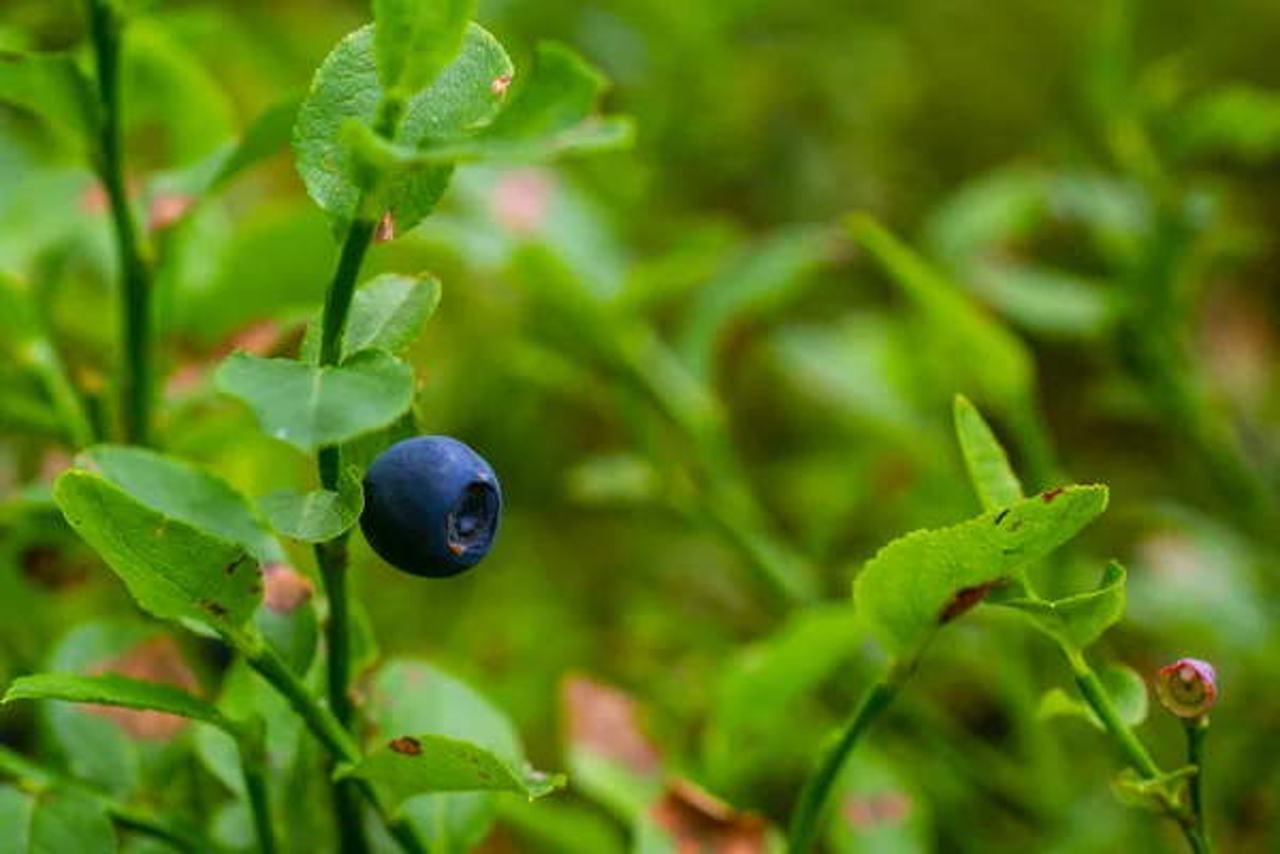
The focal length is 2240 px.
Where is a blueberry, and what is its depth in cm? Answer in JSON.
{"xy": [432, 507], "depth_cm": 12.4}
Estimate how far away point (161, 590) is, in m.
0.13
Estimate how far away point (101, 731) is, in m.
0.17
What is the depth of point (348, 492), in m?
0.12
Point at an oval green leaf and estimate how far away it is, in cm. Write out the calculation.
Location: (963, 564)
Edges: (862, 618), (1106, 487)
Span in the image = sqrt((1106 - 862)^2 + (618 - 487)^2) = 277 px
Physical span: about 1.6 cm
Depth = focal length * physical span / span in the image = 2240 * 1.6 / 277 = 12.9 cm
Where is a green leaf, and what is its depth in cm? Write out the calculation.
Location: (515, 127)
Edges: (359, 161), (628, 118)
Span in the image = sqrt((628 - 359)^2 + (161 - 118)^2) = 272 px
Physical span: about 1.4 cm
Depth = focal length * physical span / span in the image = 2240 * 1.4 / 272 = 11.5 cm
